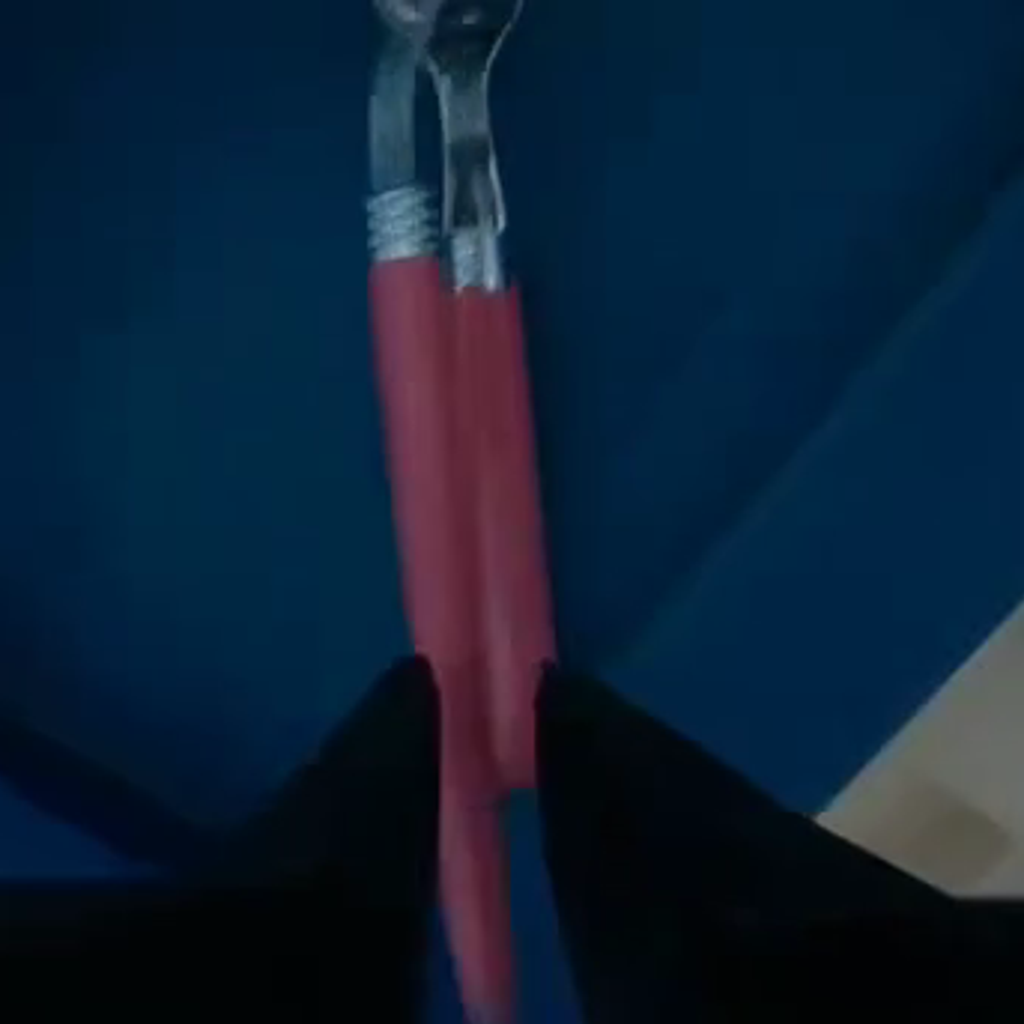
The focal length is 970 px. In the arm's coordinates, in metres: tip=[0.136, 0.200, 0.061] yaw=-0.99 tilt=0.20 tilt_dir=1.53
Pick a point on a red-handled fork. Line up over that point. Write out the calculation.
Red-handled fork: pixel (494, 449)
Spot straight below the gripper: (538, 573)
Offset right in the image ≈ -0.008 m
Offset up in the image ≈ 0.022 m
Image right, in the arm's axes = (cos(yaw), sin(yaw)) = (cos(-0.99), sin(-0.99)) = (0.549, -0.836)
Image up, in the arm's axes = (-sin(yaw), cos(yaw)) = (0.836, 0.549)
Move = offset right * image right + offset up * image up = -0.008 * (0.549, -0.836) + 0.022 * (0.836, 0.549) = (0.014, 0.019) m
Target = tip + move = (0.136, 0.200) + (0.014, 0.019) = (0.150, 0.219) m
Length of the move = sqrt(0.014^2 + 0.019^2) = 0.024 m
Lined up before the move (within 0.02 m)? 0.024 >= 0.02, so no
